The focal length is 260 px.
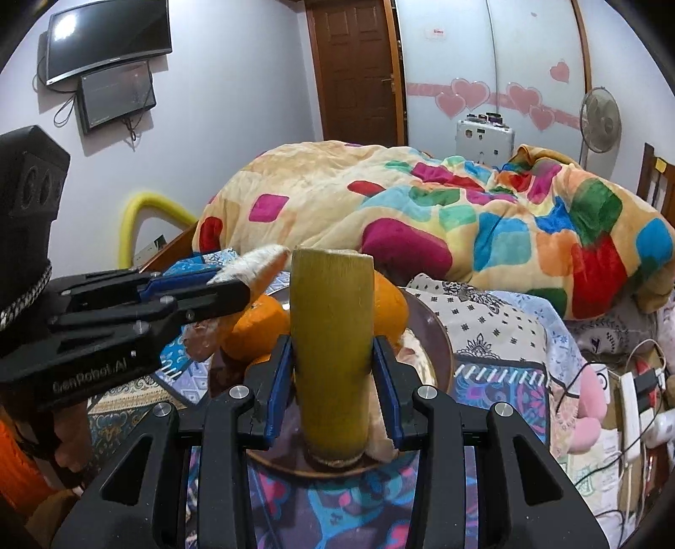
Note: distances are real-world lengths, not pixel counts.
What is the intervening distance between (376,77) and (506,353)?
2601 mm

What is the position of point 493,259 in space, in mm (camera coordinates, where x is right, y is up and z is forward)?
(286, 37, 391)

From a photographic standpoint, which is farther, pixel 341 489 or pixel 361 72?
pixel 361 72

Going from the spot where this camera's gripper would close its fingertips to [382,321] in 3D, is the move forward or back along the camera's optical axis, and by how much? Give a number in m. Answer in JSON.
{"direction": "forward", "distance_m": 0.033}

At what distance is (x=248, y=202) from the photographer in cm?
62.2

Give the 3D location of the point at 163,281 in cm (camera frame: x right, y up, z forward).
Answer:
(-9.9, -0.1, 13.3)

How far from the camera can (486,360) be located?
0.186 m

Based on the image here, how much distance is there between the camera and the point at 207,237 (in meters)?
0.670

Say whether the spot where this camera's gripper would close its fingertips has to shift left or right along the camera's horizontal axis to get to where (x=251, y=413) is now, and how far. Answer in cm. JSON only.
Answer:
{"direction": "left", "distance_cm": 2.5}

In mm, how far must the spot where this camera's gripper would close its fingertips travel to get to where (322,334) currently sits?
32

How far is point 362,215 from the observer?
439 mm

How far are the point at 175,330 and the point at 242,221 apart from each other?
21.66 inches

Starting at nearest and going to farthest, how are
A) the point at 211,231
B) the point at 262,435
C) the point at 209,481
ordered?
the point at 209,481 < the point at 262,435 < the point at 211,231

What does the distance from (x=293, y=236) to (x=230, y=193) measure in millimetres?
314

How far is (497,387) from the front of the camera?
16.3 centimetres

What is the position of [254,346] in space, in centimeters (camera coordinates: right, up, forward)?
(-5.7, -5.0, 18.7)

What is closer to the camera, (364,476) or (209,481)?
(209,481)

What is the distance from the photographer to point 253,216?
576 millimetres

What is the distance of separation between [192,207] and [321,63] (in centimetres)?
197.8

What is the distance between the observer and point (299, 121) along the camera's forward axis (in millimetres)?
2202

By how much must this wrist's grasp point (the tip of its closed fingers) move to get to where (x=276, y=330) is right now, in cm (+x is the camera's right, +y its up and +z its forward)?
(-4.2, -0.2, 6.6)

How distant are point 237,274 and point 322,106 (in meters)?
2.773

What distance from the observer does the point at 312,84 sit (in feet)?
6.983

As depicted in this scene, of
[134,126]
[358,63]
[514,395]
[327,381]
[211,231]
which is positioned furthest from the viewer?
[358,63]

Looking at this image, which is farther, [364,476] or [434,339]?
[434,339]

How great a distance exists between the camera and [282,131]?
6.532ft

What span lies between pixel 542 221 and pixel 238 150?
1789 mm
